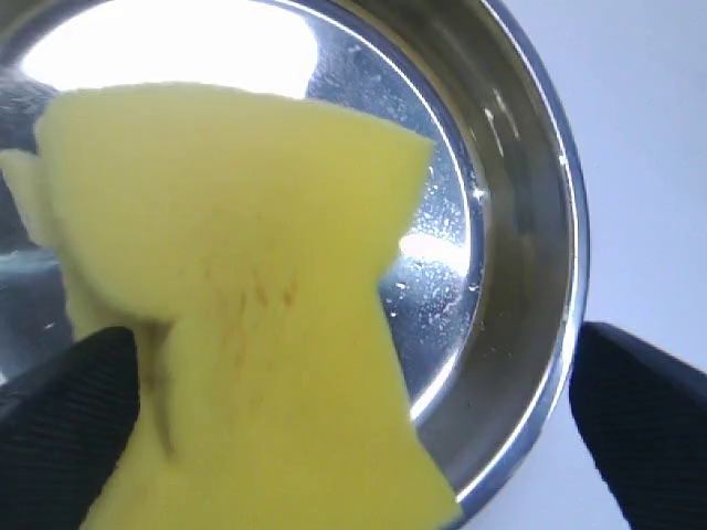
Point 592,144 — depth?
[a] 39 centimetres
[b] 25 centimetres
[c] 100 centimetres
[d] 62 centimetres

[b] 25 centimetres

What depth would a depth sensor at the camera report for point 620,245?
[a] 24 centimetres
[b] 42 centimetres

[a] 24 centimetres

So how far away from us is point 25,104 in this picture?
[a] 18 centimetres
[b] 30 centimetres

[a] 18 centimetres

Which of these two is further from the camera: point 35,48, point 475,188?
[a] point 475,188
[b] point 35,48

[a] point 475,188

Measure point 362,23 to point 475,188, straight line.
[a] 4 centimetres
[b] 8 centimetres

[b] 8 centimetres

Estimate the camera's range to point 362,23.
[a] 22 centimetres
[b] 10 centimetres

[a] 22 centimetres

What's the depth of point 651,76 in this frame?
[a] 26 centimetres
[b] 48 centimetres

[a] 26 centimetres

Point 25,104 to point 651,76, how far?
[a] 55 centimetres
[b] 26 centimetres

[b] 26 centimetres

